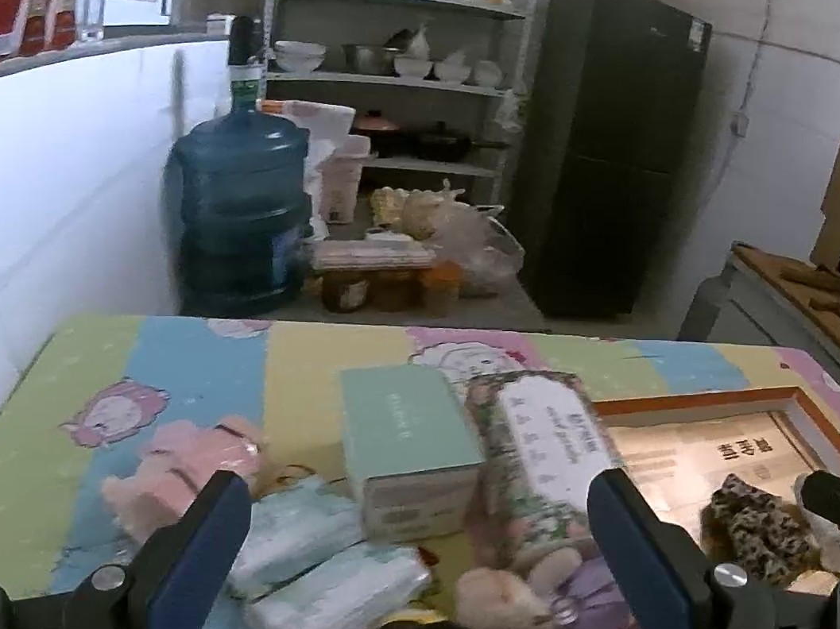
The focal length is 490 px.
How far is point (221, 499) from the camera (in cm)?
9.7
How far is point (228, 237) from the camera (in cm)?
87.6
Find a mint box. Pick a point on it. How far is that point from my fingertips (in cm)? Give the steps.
Where the fingertips would meet: at (420, 469), depth ≈ 13.1 cm
Mint box: at (410, 445), depth ≈ 25.4 cm
Forward = object depth - fingertip depth = 25.4 - 13.1 = 12.3 cm
Right of the fingertips ≈ -0.5 cm
Down from the fingertips ≈ 2.0 cm
Total distance = sqrt(forward^2 + right^2 + down^2) = sqrt(12.3^2 + (-0.5)^2 + 2.0^2) = 12.5 cm
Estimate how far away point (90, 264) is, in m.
0.504
